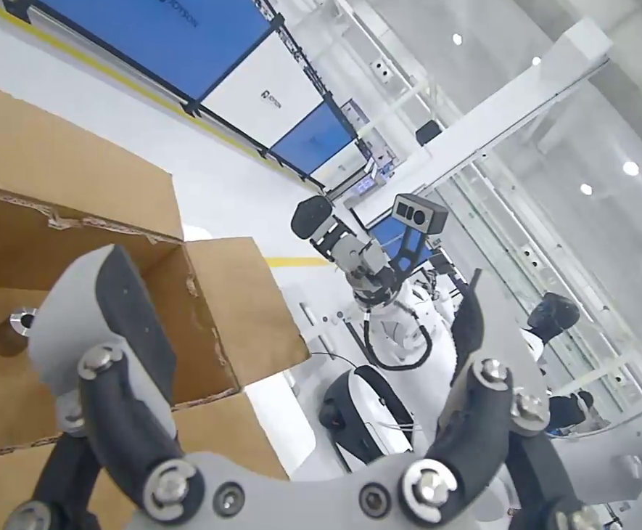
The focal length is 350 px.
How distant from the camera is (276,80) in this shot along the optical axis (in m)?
3.404

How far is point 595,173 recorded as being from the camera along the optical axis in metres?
5.926

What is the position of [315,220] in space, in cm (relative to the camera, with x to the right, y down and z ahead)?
(-0.7, -5.6, 43.5)

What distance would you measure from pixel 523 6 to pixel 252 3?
4606 millimetres

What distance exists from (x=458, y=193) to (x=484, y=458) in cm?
810.7

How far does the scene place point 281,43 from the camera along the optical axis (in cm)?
301.6

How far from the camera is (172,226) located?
1.626 feet

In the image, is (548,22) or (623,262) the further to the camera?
(623,262)

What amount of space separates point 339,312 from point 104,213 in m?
1.539

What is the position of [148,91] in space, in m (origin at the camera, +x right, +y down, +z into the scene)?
(-1.345, -1.358, 2.553)

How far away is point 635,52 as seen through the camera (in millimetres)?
4065

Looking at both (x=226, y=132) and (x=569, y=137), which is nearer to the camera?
(x=226, y=132)

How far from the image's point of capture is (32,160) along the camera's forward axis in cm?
33.3

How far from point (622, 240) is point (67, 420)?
7.992 meters

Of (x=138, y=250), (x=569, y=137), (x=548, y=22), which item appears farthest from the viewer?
(x=569, y=137)

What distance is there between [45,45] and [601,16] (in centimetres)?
597.3

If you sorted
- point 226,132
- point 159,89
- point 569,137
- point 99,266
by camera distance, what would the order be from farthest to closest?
point 569,137 > point 226,132 > point 159,89 > point 99,266

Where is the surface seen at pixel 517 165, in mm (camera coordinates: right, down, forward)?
(3710, -1885, 6608)

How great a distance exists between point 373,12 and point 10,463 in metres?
8.284

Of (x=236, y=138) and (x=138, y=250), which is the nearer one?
(x=138, y=250)

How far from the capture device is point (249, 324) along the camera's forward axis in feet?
1.621

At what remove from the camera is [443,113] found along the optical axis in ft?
22.329

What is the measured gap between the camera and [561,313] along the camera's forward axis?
182.3 cm
